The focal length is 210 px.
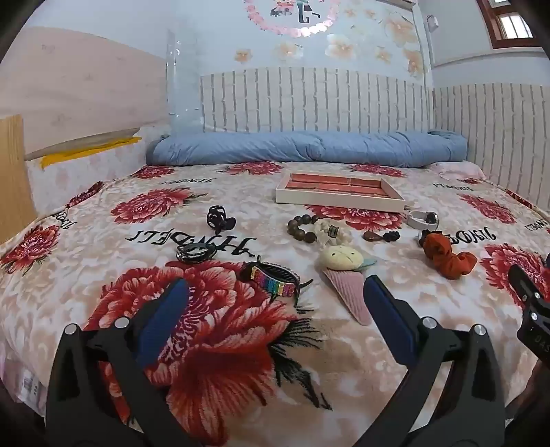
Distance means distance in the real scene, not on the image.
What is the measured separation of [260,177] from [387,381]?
0.70m

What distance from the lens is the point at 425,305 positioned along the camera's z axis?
188mm

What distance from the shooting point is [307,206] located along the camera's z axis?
505mm

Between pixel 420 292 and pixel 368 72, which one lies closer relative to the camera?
pixel 420 292

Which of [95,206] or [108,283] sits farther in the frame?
[95,206]

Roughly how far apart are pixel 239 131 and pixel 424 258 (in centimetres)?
142.2

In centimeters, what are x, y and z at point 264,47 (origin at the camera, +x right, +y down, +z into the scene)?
(-7.0, -120.7, 113.9)

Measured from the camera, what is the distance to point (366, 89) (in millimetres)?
1225

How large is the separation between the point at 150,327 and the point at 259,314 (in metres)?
0.16

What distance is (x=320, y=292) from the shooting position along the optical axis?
0.24 m

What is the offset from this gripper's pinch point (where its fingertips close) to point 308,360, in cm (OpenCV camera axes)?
(3.0, 9.0, 2.6)

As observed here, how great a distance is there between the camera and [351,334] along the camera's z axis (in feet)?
0.58

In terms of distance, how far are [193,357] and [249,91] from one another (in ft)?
5.01

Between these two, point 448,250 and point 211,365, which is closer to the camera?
point 211,365

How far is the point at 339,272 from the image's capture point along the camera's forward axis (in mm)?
249

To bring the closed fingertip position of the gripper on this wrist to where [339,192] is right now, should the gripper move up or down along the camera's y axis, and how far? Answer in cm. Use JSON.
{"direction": "up", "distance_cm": 11.3}

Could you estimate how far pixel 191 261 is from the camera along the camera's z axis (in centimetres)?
29.3

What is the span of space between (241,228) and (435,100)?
1832mm

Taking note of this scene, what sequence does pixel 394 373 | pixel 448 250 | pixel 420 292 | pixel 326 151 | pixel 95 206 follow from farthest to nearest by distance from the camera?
pixel 326 151 > pixel 95 206 > pixel 448 250 > pixel 420 292 > pixel 394 373

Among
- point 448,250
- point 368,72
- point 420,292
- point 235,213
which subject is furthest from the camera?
point 368,72

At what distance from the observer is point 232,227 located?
41.1cm

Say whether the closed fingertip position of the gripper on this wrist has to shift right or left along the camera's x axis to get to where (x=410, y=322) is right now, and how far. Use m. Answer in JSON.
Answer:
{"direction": "right", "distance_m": 0.055}

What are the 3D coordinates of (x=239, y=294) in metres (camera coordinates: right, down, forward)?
(-0.043, 0.091, 0.241)

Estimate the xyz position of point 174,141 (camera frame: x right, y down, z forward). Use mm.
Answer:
(-594, -462, 1104)

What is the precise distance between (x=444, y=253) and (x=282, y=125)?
1367mm

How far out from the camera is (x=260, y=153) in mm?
1046

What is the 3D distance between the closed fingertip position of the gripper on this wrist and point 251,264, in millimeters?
139
